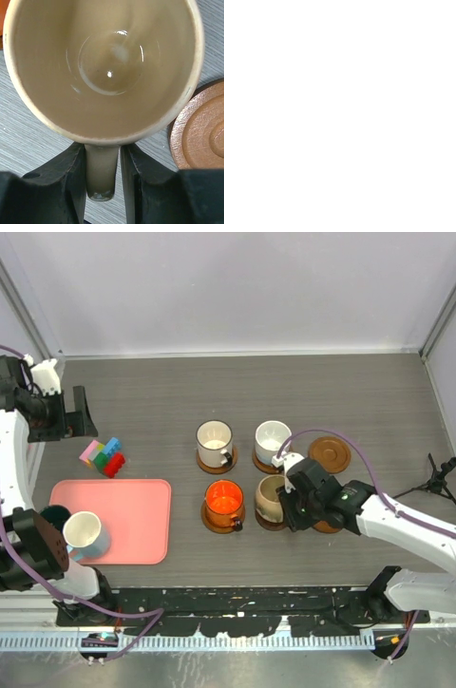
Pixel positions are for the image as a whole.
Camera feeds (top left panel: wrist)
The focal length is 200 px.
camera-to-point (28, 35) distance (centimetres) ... 9.8
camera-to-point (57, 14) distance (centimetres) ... 11.4
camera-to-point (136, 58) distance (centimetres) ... 15.0
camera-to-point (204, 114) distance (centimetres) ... 17.9
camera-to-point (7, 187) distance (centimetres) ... 3.7
